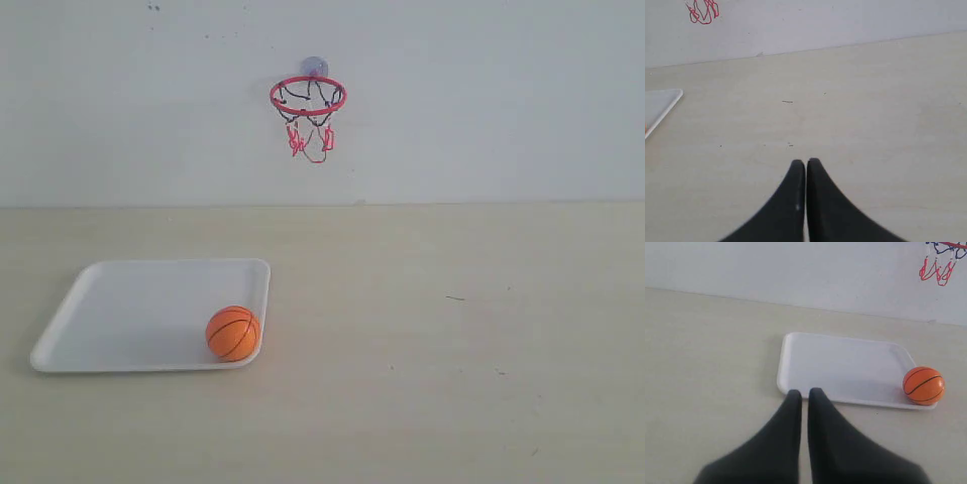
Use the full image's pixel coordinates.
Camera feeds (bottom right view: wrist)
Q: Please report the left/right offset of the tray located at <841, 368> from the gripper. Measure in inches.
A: right 2.6 inches
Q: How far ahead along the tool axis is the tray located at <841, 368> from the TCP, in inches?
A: 12.6 inches
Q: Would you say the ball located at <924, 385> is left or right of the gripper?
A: right
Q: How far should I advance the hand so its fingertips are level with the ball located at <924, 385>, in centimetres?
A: 22.8 centimetres
